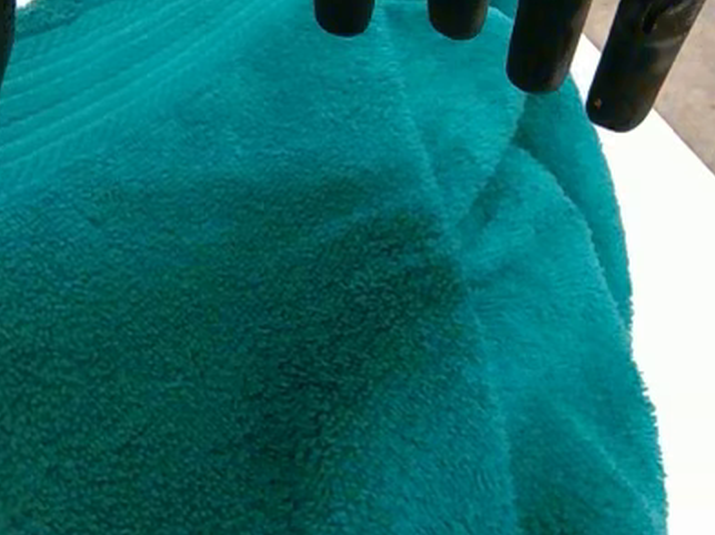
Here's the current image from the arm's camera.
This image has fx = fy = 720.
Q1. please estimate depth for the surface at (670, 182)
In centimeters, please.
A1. 55.6 cm

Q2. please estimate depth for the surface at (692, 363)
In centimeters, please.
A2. 36.0 cm

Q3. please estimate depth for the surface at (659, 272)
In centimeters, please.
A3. 41.4 cm

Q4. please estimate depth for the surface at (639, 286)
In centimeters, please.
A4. 38.5 cm

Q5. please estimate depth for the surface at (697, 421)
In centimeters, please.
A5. 32.5 cm

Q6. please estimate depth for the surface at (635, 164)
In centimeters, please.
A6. 52.8 cm

